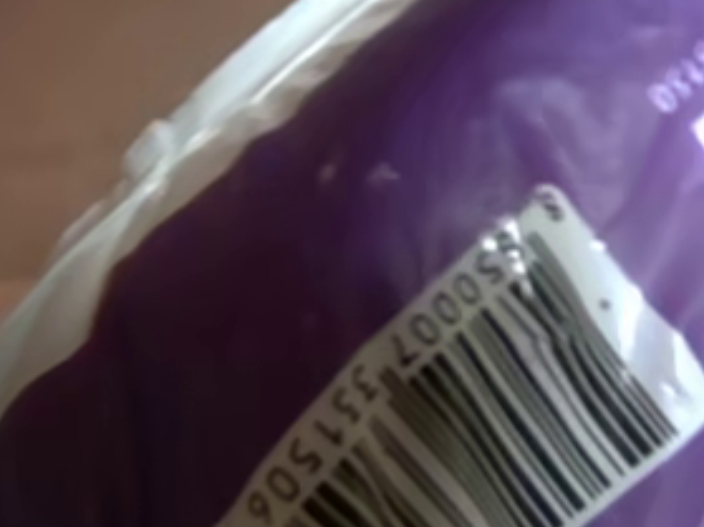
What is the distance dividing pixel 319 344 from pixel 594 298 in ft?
0.08

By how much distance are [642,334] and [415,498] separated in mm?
24

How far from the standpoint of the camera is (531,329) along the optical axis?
0.07 metres

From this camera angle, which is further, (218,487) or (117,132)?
(117,132)

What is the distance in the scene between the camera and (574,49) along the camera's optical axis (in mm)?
73

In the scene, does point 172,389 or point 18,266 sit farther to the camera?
point 18,266

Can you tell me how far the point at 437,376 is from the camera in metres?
0.07

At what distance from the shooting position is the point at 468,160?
71mm

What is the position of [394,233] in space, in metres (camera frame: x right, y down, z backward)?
(0.004, -0.002, -0.071)

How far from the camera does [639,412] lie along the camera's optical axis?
66 mm

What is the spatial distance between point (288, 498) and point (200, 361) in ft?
0.05

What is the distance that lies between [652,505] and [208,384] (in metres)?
0.04

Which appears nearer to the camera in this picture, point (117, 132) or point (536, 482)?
point (536, 482)

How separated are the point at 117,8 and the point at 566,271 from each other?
0.947ft

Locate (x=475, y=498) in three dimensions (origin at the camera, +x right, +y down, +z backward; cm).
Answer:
(1.0, 1.9, -6.6)

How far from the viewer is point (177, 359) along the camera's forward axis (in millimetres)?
77

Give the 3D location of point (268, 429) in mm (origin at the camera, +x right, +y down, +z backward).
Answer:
(-7, 15, -72)

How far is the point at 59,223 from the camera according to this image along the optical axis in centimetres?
31.3

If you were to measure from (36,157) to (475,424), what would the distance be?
0.28 metres

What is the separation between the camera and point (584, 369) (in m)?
0.07

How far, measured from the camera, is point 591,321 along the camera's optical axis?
66mm
